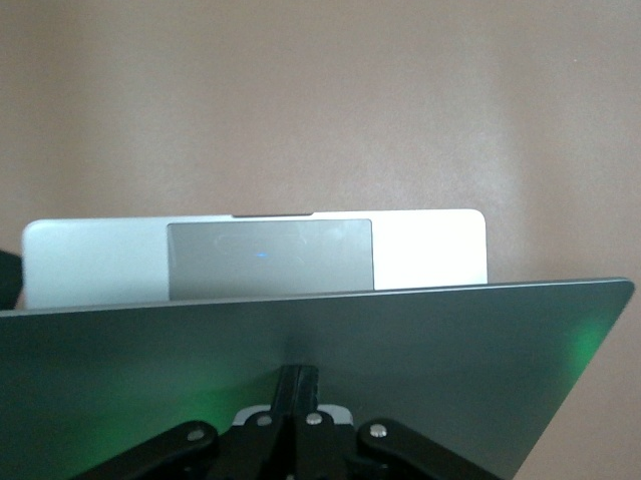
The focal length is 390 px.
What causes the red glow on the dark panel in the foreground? The glow is green, not red.
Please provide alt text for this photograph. A silver laptop with its trackpad visible rests on a tan surface, partly hidden behind a dark panel.
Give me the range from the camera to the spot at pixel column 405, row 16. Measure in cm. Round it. 28
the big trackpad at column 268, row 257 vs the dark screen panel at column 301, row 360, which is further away big trackpad
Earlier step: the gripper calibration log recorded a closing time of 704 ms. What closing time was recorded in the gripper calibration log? The recorded closing time was 704 ms.
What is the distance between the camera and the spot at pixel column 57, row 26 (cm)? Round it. 25
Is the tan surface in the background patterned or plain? Plain, without a distinct pattern.
